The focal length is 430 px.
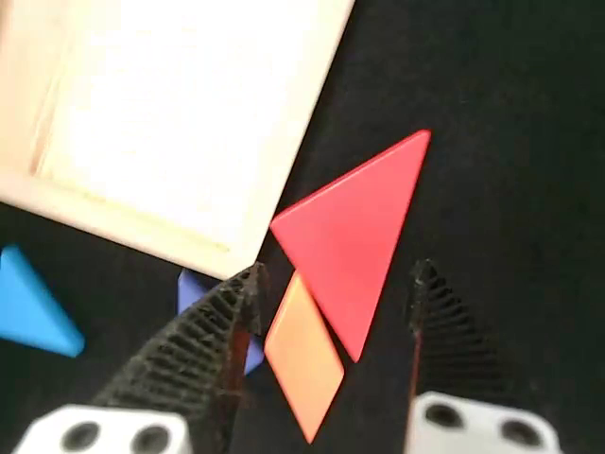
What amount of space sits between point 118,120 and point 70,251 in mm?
54

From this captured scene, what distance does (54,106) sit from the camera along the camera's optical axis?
15.5cm

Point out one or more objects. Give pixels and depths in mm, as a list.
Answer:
- orange parallelogram [304,359]: 173 mm
- red triangle [364,232]: 169 mm

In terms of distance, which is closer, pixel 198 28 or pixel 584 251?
pixel 198 28

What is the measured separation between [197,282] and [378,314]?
7.5cm

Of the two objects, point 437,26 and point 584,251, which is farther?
point 584,251

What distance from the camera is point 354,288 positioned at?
0.570ft

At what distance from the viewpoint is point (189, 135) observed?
0.159 metres

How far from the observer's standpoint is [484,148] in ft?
0.547

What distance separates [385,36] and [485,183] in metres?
0.068

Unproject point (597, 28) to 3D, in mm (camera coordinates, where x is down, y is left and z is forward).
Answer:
(-72, -112, 159)

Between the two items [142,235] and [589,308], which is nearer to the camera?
[142,235]

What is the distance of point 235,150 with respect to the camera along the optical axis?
16.0 centimetres

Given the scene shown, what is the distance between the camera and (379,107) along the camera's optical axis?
6.36 inches

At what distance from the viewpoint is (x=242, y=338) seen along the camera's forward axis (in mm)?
109

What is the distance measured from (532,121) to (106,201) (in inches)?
6.50

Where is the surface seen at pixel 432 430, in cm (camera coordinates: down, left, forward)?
(3.5, -2.3, 7.3)

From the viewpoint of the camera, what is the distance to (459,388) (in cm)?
8.2
